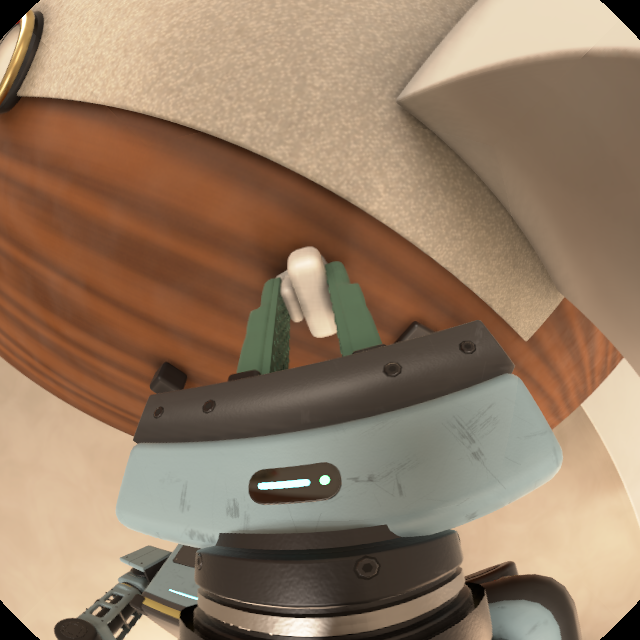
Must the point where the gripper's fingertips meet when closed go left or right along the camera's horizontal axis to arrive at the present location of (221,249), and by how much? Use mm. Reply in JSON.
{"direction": "left", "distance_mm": 51}

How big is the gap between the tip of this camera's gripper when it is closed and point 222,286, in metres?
0.055

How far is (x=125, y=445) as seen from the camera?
129.3cm

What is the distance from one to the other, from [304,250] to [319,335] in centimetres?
4.9

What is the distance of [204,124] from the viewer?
91 millimetres

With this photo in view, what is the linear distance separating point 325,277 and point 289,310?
27 millimetres

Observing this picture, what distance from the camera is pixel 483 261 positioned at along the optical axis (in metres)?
0.147

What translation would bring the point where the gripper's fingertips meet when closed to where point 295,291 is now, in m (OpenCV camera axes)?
(-0.005, 0.006, -0.018)

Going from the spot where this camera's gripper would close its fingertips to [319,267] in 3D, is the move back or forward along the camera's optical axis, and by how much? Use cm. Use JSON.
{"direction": "back", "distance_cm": 2.8}

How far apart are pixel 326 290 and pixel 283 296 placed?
2.3 cm

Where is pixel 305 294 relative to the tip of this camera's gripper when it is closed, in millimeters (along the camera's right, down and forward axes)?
(0, 8, -21)

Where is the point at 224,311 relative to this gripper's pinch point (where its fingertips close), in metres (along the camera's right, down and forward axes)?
(-0.058, 0.015, 0.016)

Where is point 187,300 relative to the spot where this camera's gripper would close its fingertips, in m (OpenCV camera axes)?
(-0.083, 0.008, 0.008)

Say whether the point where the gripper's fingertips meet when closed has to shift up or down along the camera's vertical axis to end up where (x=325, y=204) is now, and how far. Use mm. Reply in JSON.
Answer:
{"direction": "up", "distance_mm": 42}

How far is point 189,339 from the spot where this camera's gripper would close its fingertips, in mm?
103

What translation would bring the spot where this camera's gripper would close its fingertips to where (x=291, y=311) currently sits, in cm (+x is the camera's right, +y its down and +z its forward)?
(-0.8, 1.6, -1.2)

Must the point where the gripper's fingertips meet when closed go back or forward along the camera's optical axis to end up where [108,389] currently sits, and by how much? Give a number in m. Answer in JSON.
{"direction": "forward", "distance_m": 0.064}

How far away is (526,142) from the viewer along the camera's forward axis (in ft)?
0.163

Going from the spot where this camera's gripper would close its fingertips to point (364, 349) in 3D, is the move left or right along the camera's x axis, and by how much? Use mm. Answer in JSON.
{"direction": "right", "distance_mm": 22}

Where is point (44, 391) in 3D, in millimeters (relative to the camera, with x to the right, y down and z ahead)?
(-2087, 542, 1069)
